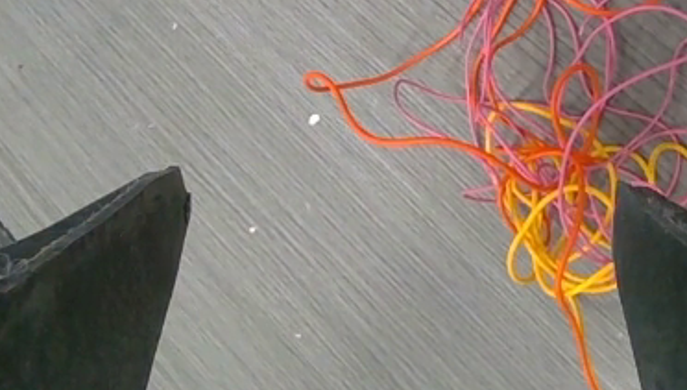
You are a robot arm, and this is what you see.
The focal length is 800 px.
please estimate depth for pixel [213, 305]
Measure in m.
0.382 metres
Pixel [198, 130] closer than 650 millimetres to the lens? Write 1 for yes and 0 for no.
1
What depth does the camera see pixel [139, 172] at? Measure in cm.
38.7 centimetres
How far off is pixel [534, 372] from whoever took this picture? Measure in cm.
29.8 centimetres
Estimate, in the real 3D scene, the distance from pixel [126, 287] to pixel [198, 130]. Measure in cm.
23.9 centimetres
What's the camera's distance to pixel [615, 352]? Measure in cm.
27.8 centimetres
